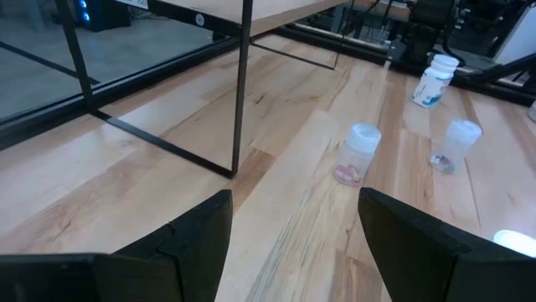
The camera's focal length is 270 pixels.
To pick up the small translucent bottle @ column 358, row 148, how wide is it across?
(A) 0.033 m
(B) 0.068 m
A
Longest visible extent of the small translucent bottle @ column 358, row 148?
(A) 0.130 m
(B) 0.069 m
B
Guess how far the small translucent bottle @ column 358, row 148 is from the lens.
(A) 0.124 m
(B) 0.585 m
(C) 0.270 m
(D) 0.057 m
C
